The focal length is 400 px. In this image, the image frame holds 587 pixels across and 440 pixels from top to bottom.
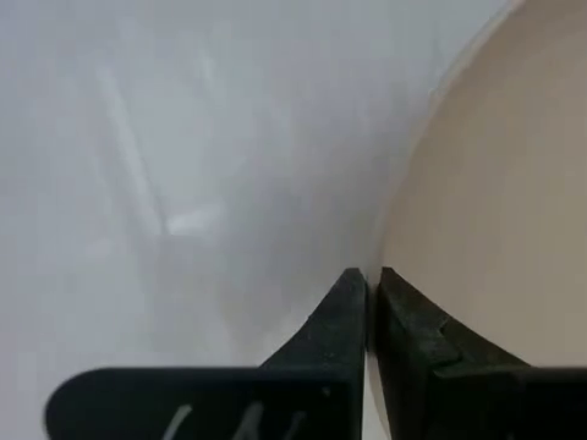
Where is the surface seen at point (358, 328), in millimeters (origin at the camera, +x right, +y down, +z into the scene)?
(12, 19, 70)

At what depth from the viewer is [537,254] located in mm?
130

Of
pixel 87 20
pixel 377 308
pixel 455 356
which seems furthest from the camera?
pixel 87 20

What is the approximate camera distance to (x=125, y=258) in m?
0.17

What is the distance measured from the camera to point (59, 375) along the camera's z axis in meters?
0.17

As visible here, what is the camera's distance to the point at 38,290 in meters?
0.17

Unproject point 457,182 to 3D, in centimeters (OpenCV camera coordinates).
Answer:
(5.3, -1.2, 12.3)

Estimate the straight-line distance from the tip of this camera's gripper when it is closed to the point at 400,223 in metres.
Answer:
0.03

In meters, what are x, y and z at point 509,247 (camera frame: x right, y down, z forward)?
(0.074, 0.009, 0.128)

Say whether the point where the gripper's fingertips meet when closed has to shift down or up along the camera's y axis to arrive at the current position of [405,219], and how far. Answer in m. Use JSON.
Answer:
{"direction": "up", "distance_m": 0.020}

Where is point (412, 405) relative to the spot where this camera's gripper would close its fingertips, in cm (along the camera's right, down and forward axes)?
(-0.1, 1.2, -4.1)

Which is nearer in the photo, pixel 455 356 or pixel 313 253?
pixel 455 356

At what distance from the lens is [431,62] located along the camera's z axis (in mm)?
176

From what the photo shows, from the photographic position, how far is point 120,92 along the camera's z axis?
16.5 centimetres

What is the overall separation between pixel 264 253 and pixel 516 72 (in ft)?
0.38

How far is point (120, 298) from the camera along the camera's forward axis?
169 mm

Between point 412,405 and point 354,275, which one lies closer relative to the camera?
point 412,405

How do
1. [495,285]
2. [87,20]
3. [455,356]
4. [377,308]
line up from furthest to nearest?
[87,20] > [495,285] > [377,308] > [455,356]

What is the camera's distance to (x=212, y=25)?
167mm

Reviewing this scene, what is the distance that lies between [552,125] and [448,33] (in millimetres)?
77

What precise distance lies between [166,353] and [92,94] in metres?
0.11

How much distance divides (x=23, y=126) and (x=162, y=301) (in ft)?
0.28

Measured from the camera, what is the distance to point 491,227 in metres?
0.13

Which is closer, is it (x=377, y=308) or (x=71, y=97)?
(x=377, y=308)

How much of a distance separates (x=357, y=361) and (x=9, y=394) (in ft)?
0.56

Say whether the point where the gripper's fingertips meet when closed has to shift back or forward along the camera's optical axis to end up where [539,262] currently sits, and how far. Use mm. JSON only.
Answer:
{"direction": "forward", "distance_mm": 22}

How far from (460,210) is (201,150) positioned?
10.6 centimetres
